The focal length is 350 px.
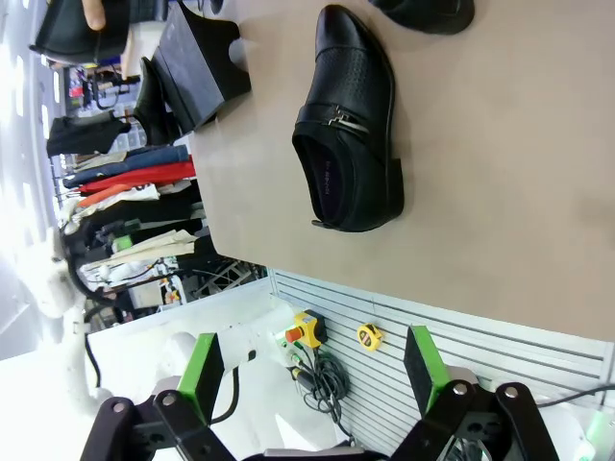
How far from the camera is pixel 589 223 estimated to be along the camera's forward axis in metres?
0.22

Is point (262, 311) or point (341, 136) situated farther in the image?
point (262, 311)

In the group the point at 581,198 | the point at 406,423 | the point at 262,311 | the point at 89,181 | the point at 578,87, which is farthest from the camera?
the point at 262,311

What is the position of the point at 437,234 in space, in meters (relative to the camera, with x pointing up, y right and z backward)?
(0.001, 0.143, -0.365)

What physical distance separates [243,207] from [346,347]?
0.44 m

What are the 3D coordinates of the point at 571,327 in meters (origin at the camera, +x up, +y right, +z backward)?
(-0.084, 0.242, -0.247)

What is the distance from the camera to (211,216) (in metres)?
1.06

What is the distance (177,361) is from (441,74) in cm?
89.3

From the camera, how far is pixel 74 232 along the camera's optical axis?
63.8cm

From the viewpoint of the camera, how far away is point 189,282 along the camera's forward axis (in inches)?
143.12

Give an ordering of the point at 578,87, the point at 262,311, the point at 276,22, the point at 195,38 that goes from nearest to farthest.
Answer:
1. the point at 578,87
2. the point at 276,22
3. the point at 195,38
4. the point at 262,311

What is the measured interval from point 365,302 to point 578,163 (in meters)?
0.58

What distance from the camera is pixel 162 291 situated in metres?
3.56

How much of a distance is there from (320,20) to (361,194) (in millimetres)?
221

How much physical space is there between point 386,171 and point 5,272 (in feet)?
14.81

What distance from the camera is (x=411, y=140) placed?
14.15 inches

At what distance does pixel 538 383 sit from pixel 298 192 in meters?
0.50

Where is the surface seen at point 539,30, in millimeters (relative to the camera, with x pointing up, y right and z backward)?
(167, 188, -201)

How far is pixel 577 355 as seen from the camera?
0.35 meters

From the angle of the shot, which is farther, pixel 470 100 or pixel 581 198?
pixel 470 100

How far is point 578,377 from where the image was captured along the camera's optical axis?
0.35 m

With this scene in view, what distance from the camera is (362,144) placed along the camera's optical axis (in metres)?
0.34

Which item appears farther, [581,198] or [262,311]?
[262,311]
